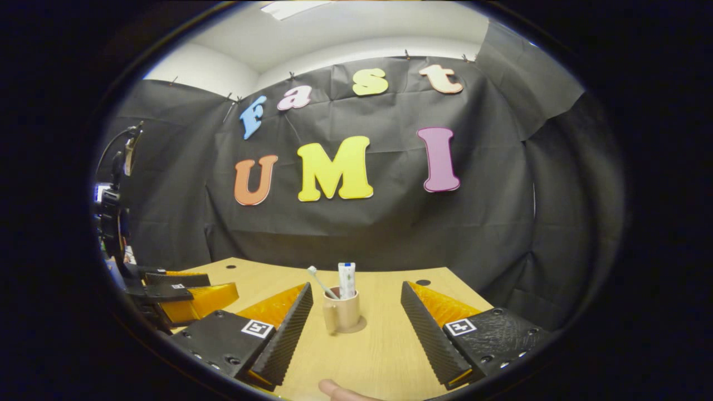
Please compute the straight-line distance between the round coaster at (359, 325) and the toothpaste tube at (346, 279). About 5.8 in.
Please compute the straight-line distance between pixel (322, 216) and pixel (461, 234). About 23.8 in.
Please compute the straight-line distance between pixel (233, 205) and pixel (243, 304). About 29.7 in.
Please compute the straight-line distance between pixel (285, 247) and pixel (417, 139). About 32.6 in.
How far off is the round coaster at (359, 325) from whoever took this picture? About 12.9 in.
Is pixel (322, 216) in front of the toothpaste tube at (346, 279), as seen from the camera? No.
